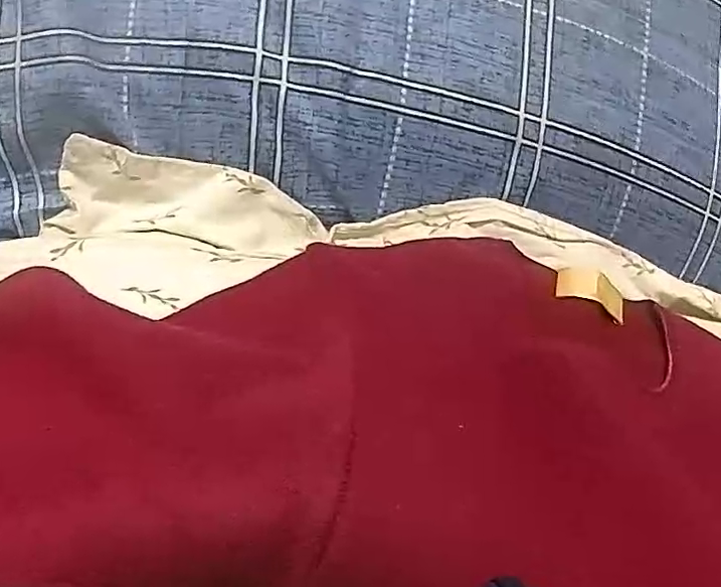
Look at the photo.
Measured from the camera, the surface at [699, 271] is 42.8 cm away.
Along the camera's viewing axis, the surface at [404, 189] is 38.0 cm out.
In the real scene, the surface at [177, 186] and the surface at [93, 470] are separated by 21.8 cm, point to point.
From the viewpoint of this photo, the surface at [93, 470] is 15.7 cm away.
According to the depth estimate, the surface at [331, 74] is 34.7 cm from the camera.
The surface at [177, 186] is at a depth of 34.3 cm.
